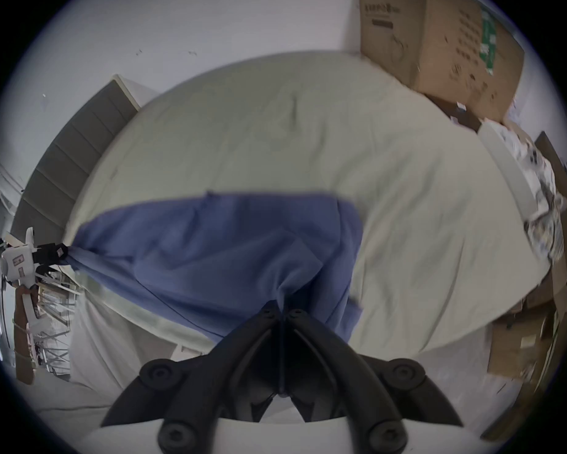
sensor-to-pixel x=355, y=253 distance:
17.1 centimeters
camera-to-pixel x=242, y=119 distance:
31.2 centimeters
straight-line distance pixel x=355, y=253 to pixel x=318, y=326:
11.6 centimeters
pixel x=422, y=265/pixel x=242, y=212 farther from lens:
Pixel x=242, y=212
